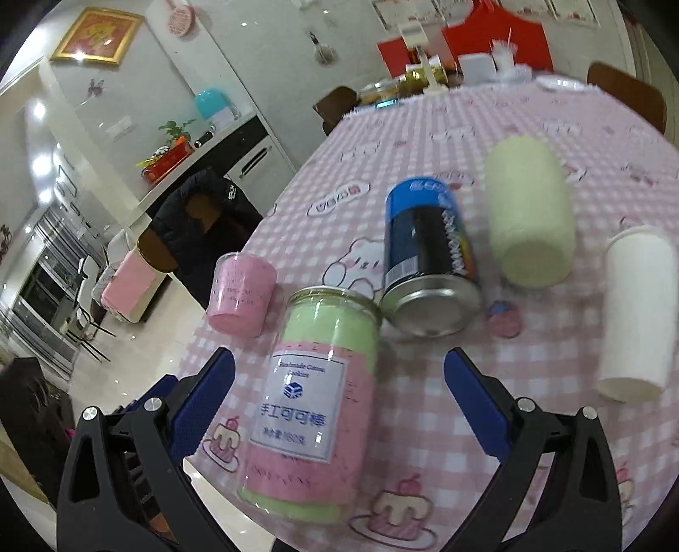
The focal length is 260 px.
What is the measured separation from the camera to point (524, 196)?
129mm

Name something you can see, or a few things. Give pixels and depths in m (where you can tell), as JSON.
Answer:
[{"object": "pale green cup", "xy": [531, 212], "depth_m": 0.121}, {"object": "white paper cup", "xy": [636, 310]}, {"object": "blue can", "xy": [429, 254], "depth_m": 0.143}, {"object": "green-and-pink labelled jar", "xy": [315, 407], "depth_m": 0.112}]

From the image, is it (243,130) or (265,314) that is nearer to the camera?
(265,314)

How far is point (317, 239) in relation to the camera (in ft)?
1.035

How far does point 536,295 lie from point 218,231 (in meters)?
1.053

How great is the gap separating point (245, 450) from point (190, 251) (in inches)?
31.94

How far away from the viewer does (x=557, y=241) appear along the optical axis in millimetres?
112

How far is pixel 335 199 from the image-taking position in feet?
1.187

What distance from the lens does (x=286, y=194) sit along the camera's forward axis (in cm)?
43.9

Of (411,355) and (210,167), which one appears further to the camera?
(210,167)

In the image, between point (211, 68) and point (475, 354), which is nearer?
point (475, 354)

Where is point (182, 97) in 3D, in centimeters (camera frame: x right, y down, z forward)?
(-94.4, -108.6, 109.8)

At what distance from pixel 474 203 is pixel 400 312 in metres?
0.171

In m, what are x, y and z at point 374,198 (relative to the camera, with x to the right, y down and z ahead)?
(0.046, -0.099, 0.321)

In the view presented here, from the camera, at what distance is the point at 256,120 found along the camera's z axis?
1.255 metres

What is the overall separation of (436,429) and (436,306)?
0.251 ft

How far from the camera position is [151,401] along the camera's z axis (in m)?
0.064

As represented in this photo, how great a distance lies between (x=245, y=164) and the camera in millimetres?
1209
